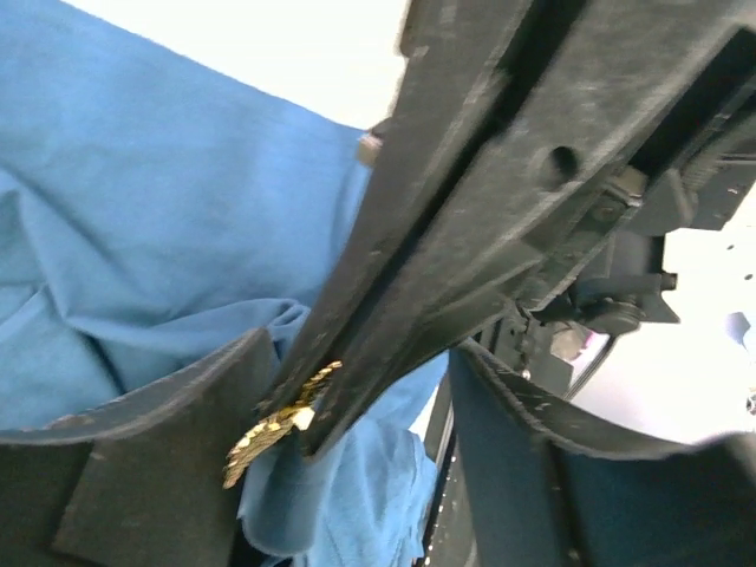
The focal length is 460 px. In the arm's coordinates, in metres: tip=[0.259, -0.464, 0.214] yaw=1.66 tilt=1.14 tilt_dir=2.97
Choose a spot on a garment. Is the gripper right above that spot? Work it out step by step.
Garment: pixel (180, 203)
Going straight down, the gripper lands at: (358, 341)
Error right in the image ≈ -0.041 m
Error up in the image ≈ 0.099 m
Image right, in the arm's axes = (cos(yaw), sin(yaw)) = (cos(1.66), sin(1.66)) = (-0.089, 0.996)
Image up, in the arm's axes = (-sin(yaw), cos(yaw)) = (-0.996, -0.089)
Move = error right · image right + error up · image up = -0.041 · (-0.089, 0.996) + 0.099 · (-0.996, -0.089) = (-0.095, -0.050) m
New position = tip + move = (0.259, -0.464) + (-0.095, -0.050) = (0.164, -0.514) m
Length of the move = √((-0.095)² + (-0.050)²) = 0.107 m
Lined up (within 0.02 m)? 0.107 ≥ 0.02, so no
